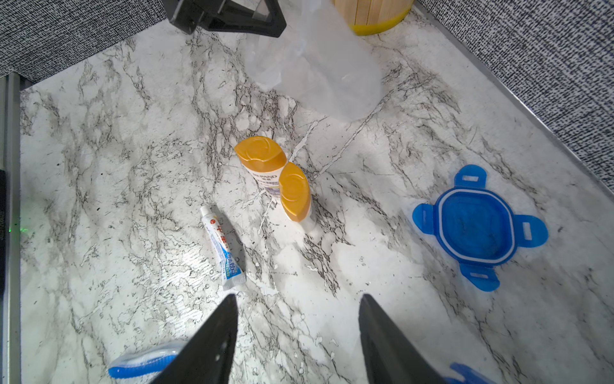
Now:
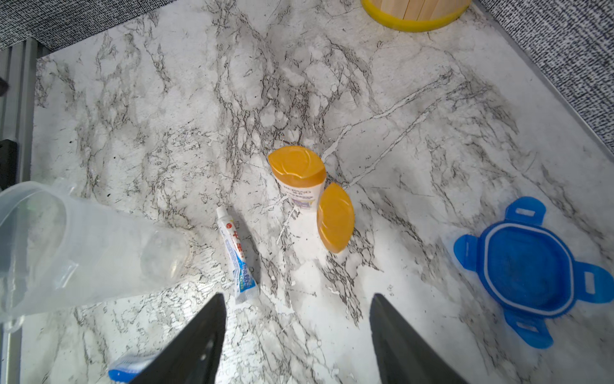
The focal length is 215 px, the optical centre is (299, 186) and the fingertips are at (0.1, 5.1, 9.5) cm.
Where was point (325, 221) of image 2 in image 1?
[285, 195]
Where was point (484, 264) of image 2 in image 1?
[439, 227]
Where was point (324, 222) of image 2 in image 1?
[285, 196]
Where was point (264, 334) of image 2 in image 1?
[252, 316]
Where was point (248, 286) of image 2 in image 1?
[234, 273]
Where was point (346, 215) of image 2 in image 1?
[301, 187]
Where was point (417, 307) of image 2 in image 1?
[387, 272]
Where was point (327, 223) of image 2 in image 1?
[287, 196]
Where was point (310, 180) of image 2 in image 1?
[272, 164]
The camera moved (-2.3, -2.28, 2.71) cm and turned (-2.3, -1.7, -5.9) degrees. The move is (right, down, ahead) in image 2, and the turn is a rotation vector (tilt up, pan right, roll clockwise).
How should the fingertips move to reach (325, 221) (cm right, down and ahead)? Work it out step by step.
In image 1: (285, 195)
Lens distortion: small
Without the rotation = (285, 195) rotated by (2.3, 1.7, 5.9) degrees = (291, 185)
Disparity in y = 185 - 221 = -36 px
Pixels from centre = 185 - 186 = -1 px
Depth = (focal length * move down - pixels from centre * move ahead) / disparity = (215 * (-2.28) - (-1) * 2.71) / (-36) = (-490.2 - (-2.71)) / (-36) = -487.49 / (-36) = 13.5 cm
Right of the camera ~ 1.7 cm
Down from the camera ~ 2.0 cm
Offset = (right, down, depth) - fingertips = (1.7, 2.0, 13.5) - (0.1, 5.1, 9.5) = (1.6, -3.1, 4.0) cm
Between the fingers? no
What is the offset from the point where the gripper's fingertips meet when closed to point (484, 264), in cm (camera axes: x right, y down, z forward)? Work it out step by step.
In image 1: (439, 227)
Lens distortion: small
Without the rotation = (439, 227) rotated by (2.3, 1.7, 5.9) degrees = (442, 233)
Disparity in x = 442 - 484 = -42 px
Pixels from centre = 442 - 299 = 143 px
Depth = (focal length * move right - pixels from centre * move ahead) / disparity = (215 * (-2.3) - 143 * 2.71) / (-42) = (-494.5 - 387.53) / (-42) = -882.03 / (-42) = 21.0 cm
Right of the camera ~ 18.2 cm
Down from the camera ~ 7.1 cm
Offset = (right, down, depth) - fingertips = (18.2, 7.1, 21.0) - (0.1, 5.1, 9.5) = (18.1, 2.0, 11.5) cm
Between the fingers? no
